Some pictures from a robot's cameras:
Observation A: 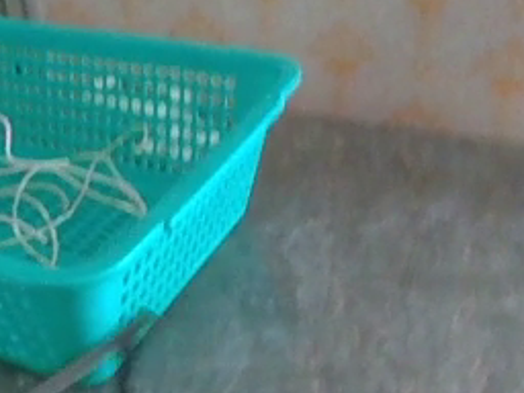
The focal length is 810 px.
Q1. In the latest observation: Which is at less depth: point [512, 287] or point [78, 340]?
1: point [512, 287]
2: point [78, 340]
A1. 2

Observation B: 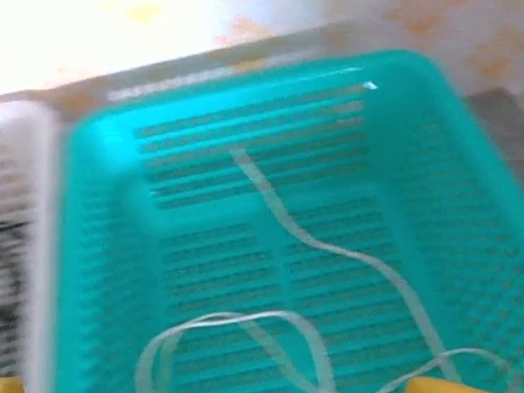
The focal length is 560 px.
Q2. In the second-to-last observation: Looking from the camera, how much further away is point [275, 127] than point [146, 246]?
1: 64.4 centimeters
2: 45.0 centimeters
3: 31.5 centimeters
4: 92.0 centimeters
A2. 3

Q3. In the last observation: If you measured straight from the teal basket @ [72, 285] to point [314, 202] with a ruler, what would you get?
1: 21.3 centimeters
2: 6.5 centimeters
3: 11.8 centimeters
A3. 1

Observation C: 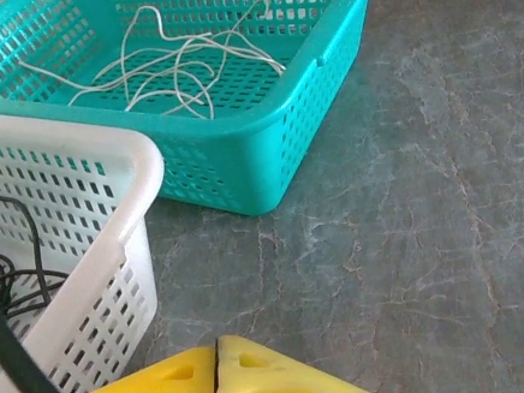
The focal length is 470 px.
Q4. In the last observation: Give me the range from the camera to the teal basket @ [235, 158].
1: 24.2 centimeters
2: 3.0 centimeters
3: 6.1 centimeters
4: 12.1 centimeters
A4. 1

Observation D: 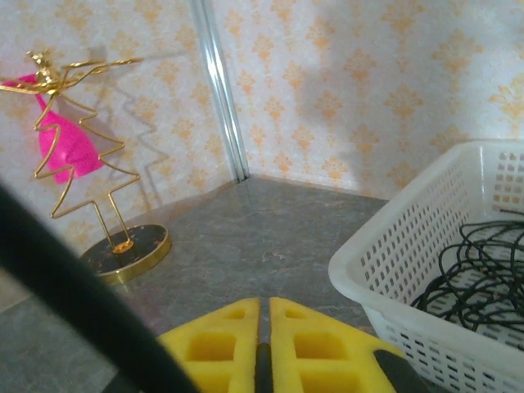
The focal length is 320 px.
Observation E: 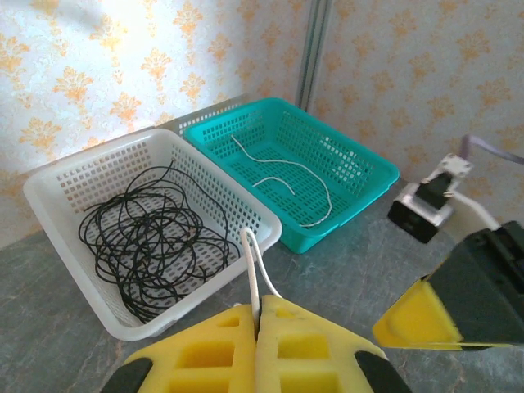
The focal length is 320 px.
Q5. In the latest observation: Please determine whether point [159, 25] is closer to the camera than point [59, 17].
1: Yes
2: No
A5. 2

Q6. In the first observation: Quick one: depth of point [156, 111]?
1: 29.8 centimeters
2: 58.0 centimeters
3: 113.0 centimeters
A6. 2

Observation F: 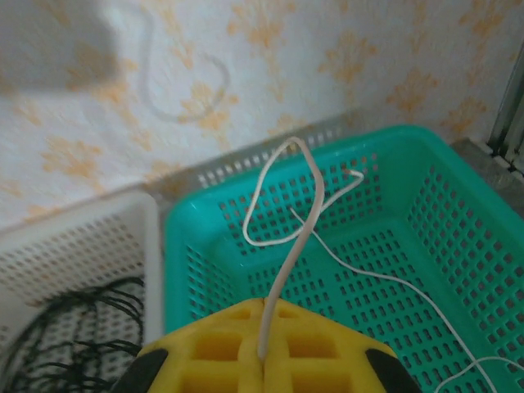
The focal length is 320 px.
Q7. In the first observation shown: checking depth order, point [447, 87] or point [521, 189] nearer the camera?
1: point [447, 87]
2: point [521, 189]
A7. 2

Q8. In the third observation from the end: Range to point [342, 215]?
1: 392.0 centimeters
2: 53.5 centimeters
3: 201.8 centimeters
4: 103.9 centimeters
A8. 2

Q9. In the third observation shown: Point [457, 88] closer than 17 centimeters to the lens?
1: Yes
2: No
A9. 2

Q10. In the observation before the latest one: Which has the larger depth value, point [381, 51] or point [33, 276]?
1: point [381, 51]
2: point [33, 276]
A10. 1

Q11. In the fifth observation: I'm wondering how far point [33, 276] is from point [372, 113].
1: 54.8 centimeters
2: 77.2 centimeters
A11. 2

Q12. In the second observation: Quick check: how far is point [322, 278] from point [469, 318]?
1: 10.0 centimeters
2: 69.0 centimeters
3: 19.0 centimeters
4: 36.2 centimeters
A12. 1

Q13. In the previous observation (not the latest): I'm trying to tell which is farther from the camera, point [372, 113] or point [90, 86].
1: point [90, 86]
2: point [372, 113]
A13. 2

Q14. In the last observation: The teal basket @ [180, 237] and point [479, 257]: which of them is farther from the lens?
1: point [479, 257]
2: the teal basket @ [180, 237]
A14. 2

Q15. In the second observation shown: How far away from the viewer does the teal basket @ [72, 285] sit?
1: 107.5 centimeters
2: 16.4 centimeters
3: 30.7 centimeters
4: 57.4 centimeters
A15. 3

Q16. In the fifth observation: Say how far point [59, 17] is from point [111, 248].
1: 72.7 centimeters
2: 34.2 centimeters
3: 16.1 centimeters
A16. 2

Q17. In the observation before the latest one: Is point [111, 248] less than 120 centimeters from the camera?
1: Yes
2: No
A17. 1

